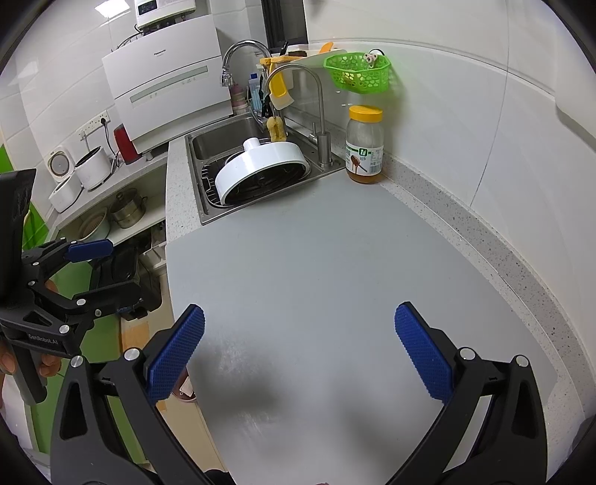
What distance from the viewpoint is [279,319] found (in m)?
0.32

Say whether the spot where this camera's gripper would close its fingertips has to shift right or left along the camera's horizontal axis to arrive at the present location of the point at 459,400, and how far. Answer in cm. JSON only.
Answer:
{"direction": "right", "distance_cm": 4.8}

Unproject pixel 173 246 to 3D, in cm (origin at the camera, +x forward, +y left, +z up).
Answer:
(44.4, 27.0, -0.9)

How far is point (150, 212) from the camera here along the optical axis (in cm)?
126.1

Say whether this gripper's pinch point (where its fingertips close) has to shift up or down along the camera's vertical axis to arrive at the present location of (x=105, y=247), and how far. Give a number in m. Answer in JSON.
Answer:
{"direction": "up", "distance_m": 0.030}

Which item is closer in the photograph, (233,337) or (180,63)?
(233,337)

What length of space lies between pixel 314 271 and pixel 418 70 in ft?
1.40

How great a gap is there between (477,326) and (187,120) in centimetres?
129.1

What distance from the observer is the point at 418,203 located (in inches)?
17.90

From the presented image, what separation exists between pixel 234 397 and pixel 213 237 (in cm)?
30.9

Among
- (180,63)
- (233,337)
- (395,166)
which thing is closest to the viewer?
(233,337)

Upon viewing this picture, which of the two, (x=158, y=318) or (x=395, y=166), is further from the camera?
(x=158, y=318)

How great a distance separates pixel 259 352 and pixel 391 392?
0.19 meters

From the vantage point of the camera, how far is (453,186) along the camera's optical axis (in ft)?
1.19

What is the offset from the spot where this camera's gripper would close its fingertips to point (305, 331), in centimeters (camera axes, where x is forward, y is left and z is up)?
(17.6, -0.9, -8.9)

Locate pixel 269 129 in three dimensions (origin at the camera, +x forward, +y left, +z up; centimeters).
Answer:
(62.1, 8.4, 33.3)

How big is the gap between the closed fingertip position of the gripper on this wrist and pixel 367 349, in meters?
0.20

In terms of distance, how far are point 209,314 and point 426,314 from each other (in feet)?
1.10

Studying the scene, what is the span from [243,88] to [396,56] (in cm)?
94.6

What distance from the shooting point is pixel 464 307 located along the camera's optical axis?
0.29 meters

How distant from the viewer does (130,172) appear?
937 mm

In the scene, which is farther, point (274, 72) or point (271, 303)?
point (274, 72)

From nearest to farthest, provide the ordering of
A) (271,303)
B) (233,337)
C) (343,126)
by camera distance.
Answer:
(233,337)
(271,303)
(343,126)

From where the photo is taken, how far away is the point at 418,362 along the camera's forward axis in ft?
0.27

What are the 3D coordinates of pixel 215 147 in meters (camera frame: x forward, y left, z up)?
(1.009, 0.405, 0.464)

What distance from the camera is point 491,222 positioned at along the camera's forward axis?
1.004 feet

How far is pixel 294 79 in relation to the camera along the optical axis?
0.70 meters
